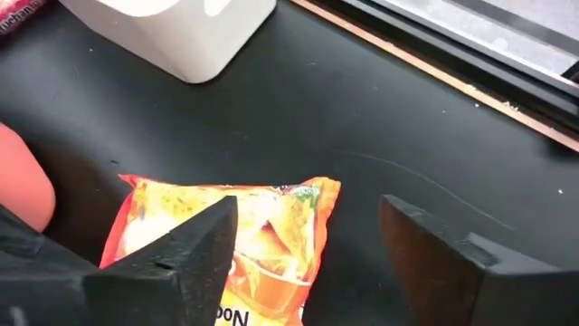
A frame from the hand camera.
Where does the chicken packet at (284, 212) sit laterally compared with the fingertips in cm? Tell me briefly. My estimate is 1.2 centimetres to the left.
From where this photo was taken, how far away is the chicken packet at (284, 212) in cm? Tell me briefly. Roughly 16.8 centimetres from the viewpoint.
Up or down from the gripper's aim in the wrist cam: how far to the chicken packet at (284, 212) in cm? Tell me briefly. The chicken packet at (284, 212) is 3.0 centimetres down.
